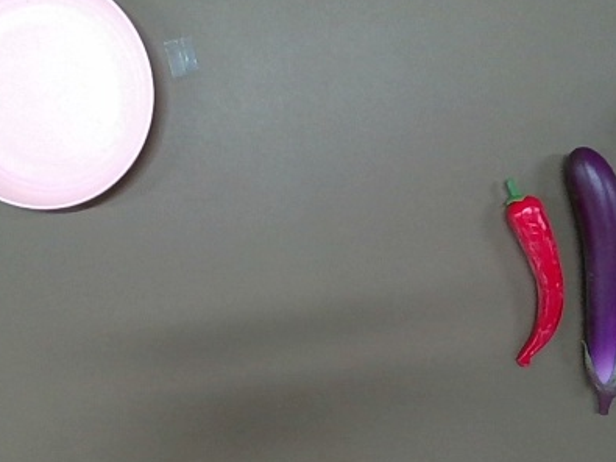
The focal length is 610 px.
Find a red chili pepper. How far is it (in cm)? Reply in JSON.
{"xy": [523, 211], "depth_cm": 53.2}
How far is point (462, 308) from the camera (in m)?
0.569
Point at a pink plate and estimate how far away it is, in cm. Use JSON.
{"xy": [35, 67], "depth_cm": 51.8}
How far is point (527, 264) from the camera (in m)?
0.562
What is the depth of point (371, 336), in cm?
57.3
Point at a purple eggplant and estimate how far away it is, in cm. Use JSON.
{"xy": [599, 208], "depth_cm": 51.8}
